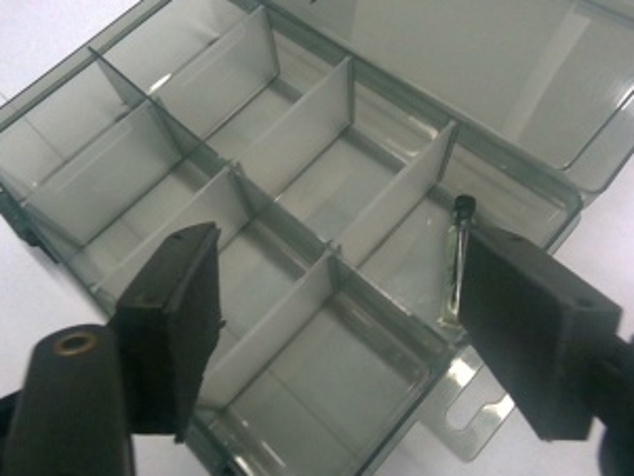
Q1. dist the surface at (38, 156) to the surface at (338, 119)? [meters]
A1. 0.148 m

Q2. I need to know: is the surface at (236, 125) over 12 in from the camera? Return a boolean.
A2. False

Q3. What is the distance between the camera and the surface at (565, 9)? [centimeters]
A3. 22.8 cm

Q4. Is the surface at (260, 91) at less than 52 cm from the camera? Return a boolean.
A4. True

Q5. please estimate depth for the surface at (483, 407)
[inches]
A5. 6.4 in

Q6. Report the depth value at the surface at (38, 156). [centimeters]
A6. 21.9 cm

